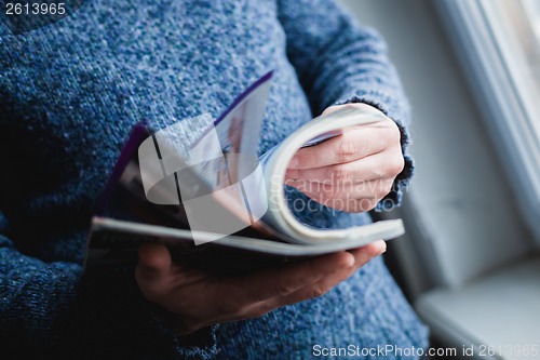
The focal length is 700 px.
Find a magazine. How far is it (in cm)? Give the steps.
Pixel: (219, 191)
Edges: (98, 204), (399, 220)
Span in pixels = sqrt((399 - 98)**2 + (220 - 204)**2) = 301 px
True span ~ 24.0 cm
Depth = focal length * true span / span in pixels = 700 * 24.0 / 301 = 55.8 cm
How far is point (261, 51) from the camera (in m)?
0.805
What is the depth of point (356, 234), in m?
0.563
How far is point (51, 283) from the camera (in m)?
0.710
